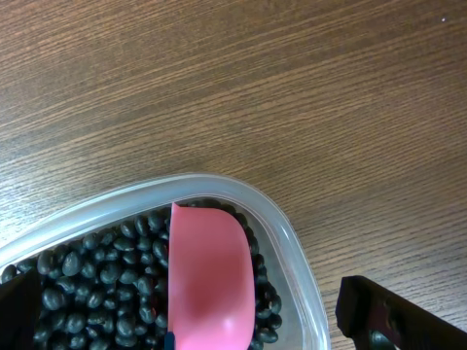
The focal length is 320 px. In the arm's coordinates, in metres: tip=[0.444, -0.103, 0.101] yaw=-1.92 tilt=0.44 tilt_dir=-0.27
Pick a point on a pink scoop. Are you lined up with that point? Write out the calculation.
Pink scoop: pixel (211, 311)
Spot straight below the gripper: (197, 258)
Gap right in the image ≈ 0.006 m
Gap up in the image ≈ -0.020 m
Image right, in the arm's axes = (cos(yaw), sin(yaw)) = (cos(-1.92), sin(-1.92)) = (-0.342, -0.940)
Image up, in the arm's axes = (-sin(yaw), cos(yaw)) = (0.940, -0.342)
Move = gap right * image right + gap up * image up = 0.006 * (-0.342, -0.940) + (-0.020) * (0.940, -0.342) = (-0.021, 0.001) m
New position = tip + move = (0.444, -0.103) + (-0.021, 0.001) = (0.423, -0.102) m
Distance to move = sqrt((-0.021)^2 + 0.001^2) = 0.021 m
Lined up (within 0.02 m)? 0.021 >= 0.02, so no
